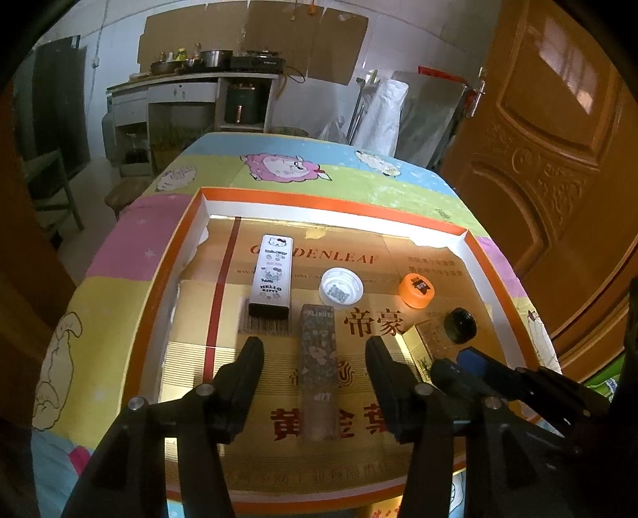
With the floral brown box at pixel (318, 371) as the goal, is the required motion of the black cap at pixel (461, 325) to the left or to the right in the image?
Left
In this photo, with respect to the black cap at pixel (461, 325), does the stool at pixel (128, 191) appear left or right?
Left
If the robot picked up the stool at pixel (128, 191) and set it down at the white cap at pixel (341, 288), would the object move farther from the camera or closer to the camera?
Closer
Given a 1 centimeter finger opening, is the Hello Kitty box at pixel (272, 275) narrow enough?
No
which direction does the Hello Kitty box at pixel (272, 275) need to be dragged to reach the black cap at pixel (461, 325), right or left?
Right
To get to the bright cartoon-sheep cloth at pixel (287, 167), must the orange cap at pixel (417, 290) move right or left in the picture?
Left
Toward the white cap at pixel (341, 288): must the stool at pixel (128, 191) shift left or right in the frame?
Right
